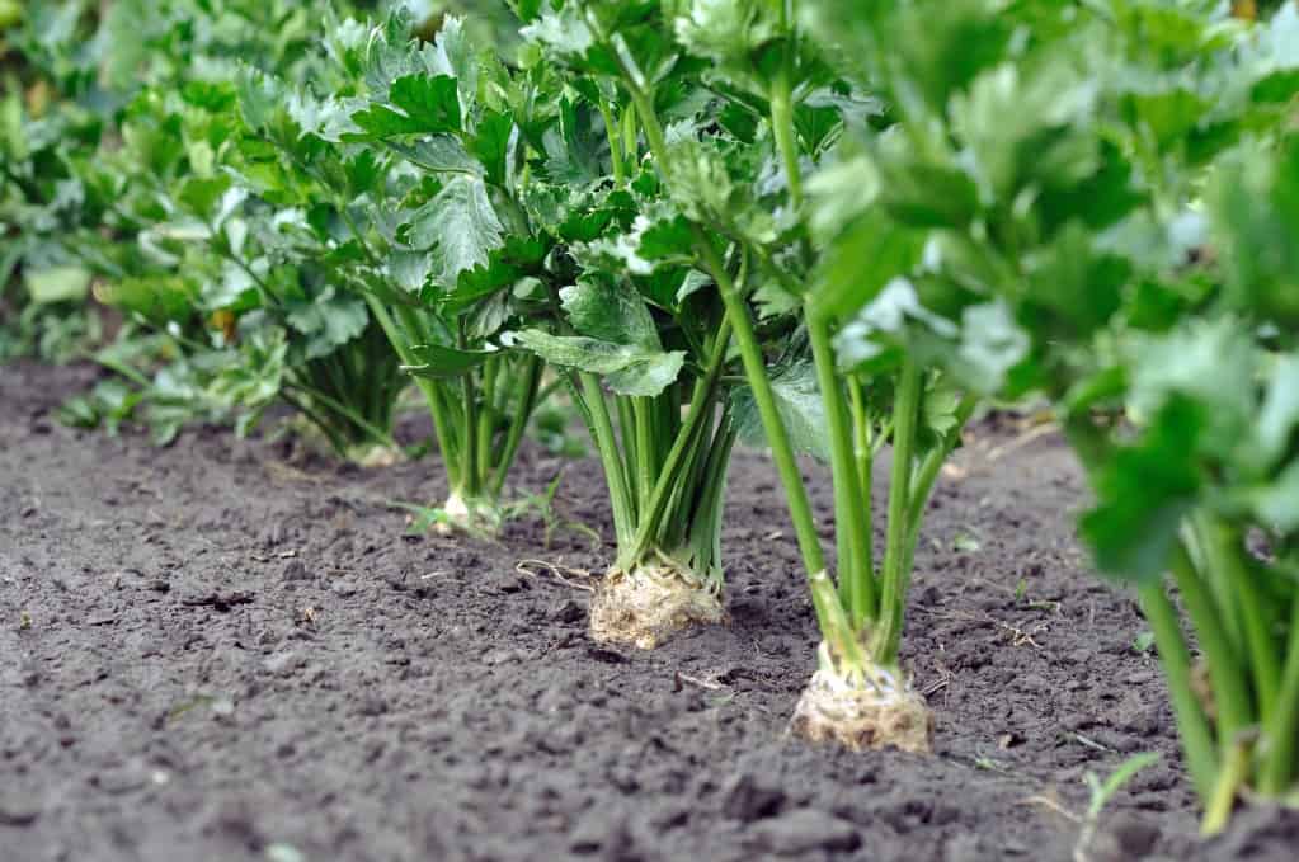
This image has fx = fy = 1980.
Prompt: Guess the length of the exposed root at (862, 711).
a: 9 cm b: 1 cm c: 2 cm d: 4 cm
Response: a

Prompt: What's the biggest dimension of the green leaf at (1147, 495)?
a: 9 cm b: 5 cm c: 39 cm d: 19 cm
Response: a

